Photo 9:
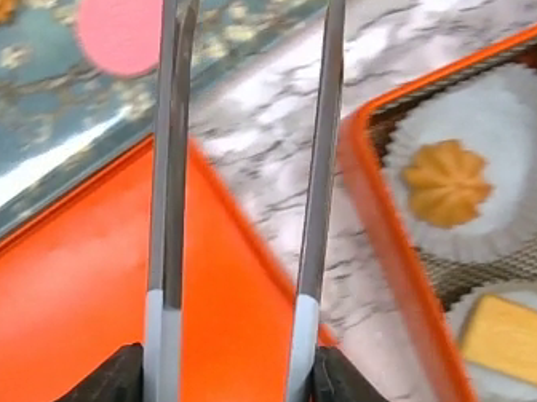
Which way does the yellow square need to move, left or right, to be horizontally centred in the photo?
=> left
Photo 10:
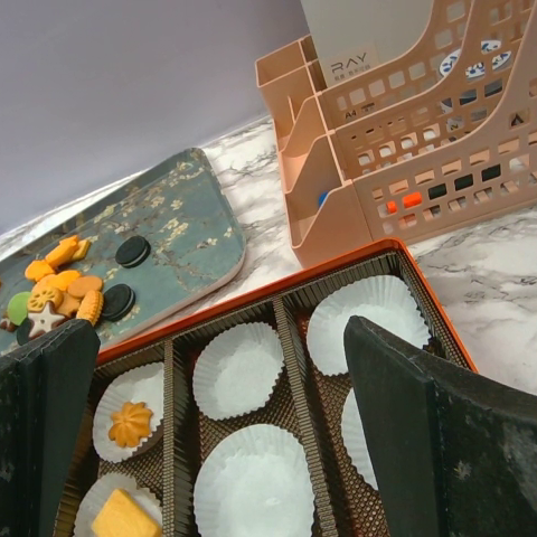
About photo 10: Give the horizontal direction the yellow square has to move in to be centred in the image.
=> right
